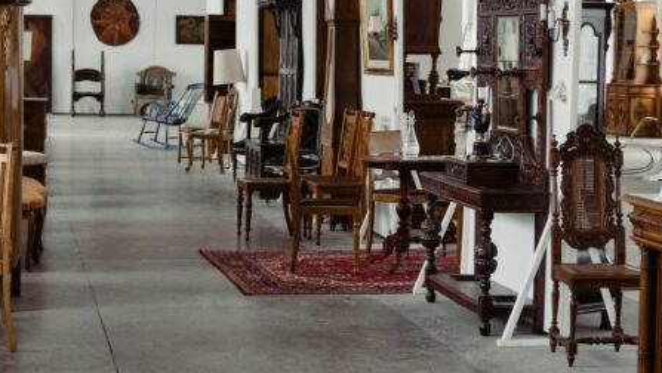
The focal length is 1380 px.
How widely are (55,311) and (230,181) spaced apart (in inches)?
319

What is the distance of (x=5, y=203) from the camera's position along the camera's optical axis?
6.96 meters

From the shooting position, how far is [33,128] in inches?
432

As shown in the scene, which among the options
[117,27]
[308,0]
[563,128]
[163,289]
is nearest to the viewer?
[563,128]

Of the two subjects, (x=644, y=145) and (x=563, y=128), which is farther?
(x=644, y=145)

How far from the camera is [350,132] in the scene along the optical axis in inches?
414

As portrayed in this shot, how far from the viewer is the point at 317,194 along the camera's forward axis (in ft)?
33.4

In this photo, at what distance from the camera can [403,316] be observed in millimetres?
8166

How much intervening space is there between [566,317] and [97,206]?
6.71 metres

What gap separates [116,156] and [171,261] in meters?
9.41

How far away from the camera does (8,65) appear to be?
8328 mm

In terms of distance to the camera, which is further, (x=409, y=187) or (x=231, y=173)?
(x=231, y=173)

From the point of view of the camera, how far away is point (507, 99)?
7.99m

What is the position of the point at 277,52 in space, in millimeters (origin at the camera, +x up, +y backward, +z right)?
(1559, -16016, -620)

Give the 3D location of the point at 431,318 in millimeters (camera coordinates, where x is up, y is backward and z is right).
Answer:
(-771, -8088, 587)

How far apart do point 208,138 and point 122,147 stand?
3823mm

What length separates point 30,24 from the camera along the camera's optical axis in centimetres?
2710

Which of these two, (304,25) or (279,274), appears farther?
(304,25)

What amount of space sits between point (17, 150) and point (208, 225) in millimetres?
4574

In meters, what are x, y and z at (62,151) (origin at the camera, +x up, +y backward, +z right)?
(0.50, -19.63, -3.81)

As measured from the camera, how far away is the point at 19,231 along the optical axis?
335 inches

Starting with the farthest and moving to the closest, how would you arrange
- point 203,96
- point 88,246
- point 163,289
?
point 203,96 > point 88,246 > point 163,289

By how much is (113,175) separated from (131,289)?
25.5 ft
